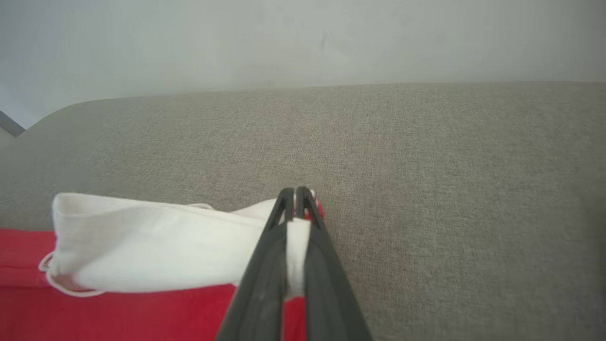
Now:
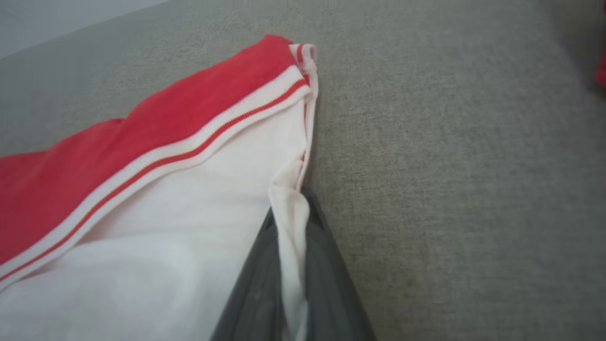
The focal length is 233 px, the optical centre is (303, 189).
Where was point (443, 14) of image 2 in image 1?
[491, 225]
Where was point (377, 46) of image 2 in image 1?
[422, 251]
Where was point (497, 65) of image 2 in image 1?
[536, 314]
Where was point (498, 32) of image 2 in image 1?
[544, 267]
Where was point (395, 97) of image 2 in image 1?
[433, 329]
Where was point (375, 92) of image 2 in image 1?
[414, 316]
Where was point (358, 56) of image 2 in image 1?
[403, 259]
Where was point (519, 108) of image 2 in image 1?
out of view
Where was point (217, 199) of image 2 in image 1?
out of view
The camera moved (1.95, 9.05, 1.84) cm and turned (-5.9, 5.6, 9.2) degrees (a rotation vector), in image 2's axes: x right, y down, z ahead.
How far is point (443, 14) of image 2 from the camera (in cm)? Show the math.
Match in image 1: (491, 225)
Lens distortion: small
Corrected for the turn = (491, 225) rotated by (5.9, -5.6, -9.2) degrees = (457, 173)
Shift in y = 173 - 14 = 159 px
Pixels from centre = 173 - 189 = -16 px
Depth = (focal length * move down - pixels from centre * move ahead) / shift = (233 * 9.05 - (-16) * 1.84) / 159 = (2108.65 - (-29.44)) / 159 = 2138.09 / 159 = 13.4 cm
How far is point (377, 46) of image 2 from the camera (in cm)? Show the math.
Match in image 1: (422, 251)
Lens distortion: small
Corrected for the turn = (422, 251) rotated by (5.9, -5.6, -9.2) degrees = (399, 207)
Shift in y = 207 - 46 = 161 px
Pixels from centre = 207 - 189 = 18 px
Depth = (focal length * move down - pixels from centre * move ahead) / shift = (233 * 9.05 - 18 * 1.84) / 161 = (2108.65 - 33.12) / 161 = 2075.53 / 161 = 12.9 cm
